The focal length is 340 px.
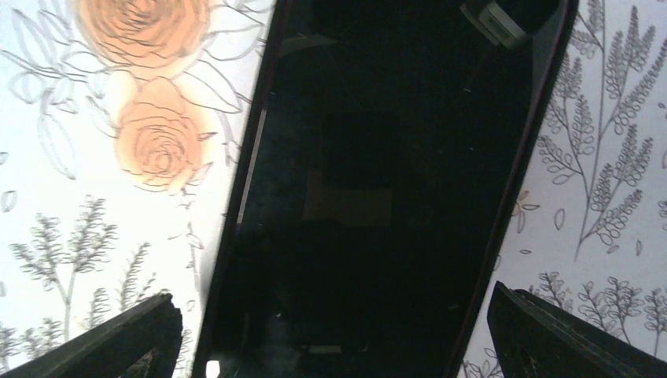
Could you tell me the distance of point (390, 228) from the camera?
0.10m

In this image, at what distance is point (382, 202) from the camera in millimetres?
103

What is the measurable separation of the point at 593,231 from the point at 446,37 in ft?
0.25

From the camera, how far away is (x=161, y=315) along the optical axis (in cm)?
8.8

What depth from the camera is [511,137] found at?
101 mm

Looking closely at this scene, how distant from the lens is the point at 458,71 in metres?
0.10

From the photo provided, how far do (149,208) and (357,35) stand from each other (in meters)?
0.08

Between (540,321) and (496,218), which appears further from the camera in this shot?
(496,218)

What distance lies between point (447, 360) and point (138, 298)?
0.10 metres

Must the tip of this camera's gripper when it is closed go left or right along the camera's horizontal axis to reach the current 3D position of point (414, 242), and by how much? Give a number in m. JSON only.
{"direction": "right", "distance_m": 0.023}

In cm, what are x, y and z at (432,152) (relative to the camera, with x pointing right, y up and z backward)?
(2.9, 1.2, -10.1)

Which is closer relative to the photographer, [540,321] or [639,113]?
[540,321]

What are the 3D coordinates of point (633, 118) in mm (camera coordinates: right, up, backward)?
(90, 22, -101)

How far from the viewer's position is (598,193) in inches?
4.08

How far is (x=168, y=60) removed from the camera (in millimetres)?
99

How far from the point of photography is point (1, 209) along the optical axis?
106mm

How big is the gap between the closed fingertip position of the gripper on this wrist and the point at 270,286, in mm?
26

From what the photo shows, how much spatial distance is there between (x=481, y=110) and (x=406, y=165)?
27 mm

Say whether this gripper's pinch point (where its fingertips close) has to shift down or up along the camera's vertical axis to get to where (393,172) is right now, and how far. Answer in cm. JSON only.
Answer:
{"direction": "up", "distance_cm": 4.0}

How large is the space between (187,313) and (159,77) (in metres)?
0.07

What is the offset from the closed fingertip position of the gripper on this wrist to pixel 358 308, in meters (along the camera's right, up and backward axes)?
(0.005, -0.003, -0.012)

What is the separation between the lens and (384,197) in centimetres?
10.3

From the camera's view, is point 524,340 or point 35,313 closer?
point 524,340

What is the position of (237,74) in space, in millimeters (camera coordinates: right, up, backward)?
(-29, 35, -100)

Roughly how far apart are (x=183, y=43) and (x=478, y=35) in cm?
8.6
